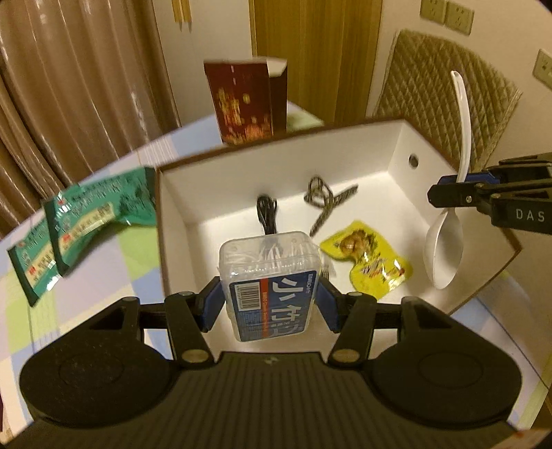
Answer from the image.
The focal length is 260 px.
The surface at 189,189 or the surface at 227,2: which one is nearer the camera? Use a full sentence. Of the two, the surface at 189,189 and the surface at 227,2, the one nearest the camera is the surface at 189,189.
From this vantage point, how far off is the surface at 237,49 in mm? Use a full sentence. The distance from the camera to the surface at 237,49 is 493 mm.
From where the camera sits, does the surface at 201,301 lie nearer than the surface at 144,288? yes
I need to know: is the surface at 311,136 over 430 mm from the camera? no
